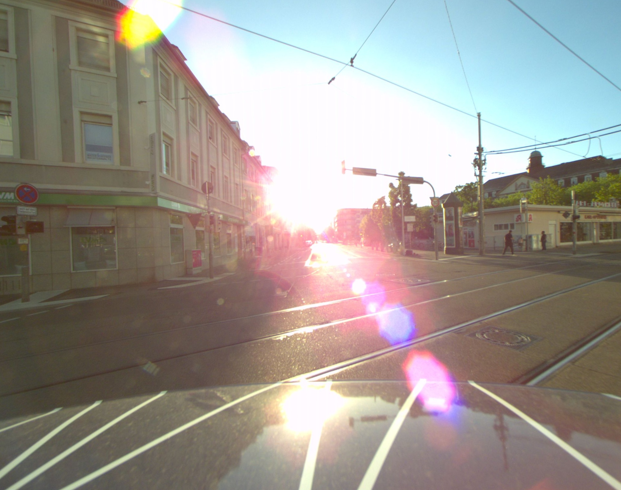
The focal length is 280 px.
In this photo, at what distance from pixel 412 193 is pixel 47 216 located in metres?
25.3

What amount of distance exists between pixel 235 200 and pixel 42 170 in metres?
14.1

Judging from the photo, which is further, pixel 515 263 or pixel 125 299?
pixel 515 263

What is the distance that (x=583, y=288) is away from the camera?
307 inches

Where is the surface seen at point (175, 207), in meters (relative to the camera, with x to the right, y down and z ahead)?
(-6.32, -1.80, 13.62)

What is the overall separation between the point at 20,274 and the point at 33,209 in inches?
94.8

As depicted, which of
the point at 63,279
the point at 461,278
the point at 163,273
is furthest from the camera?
the point at 163,273

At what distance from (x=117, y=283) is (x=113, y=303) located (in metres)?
3.16

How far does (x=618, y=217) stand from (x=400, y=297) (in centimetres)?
3972

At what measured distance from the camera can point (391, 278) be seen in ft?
37.6

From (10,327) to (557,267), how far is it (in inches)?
811

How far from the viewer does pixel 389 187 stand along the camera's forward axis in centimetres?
2827

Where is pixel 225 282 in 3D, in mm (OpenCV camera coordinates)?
(-3855, 1721, 13159)

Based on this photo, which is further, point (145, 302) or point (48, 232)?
point (48, 232)

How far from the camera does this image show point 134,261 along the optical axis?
12.2 metres

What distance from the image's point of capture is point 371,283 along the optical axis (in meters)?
10.1

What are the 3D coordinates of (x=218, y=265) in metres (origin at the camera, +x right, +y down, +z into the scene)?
(-6.39, 1.41, 20.05)

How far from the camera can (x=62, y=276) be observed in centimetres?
1130

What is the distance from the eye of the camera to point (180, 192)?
15.0 meters

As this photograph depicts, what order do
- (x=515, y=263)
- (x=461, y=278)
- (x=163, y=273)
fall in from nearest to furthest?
(x=461, y=278) < (x=163, y=273) < (x=515, y=263)

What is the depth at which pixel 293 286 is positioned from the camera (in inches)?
423

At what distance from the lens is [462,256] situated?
73.3 ft

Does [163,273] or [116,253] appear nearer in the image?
[116,253]
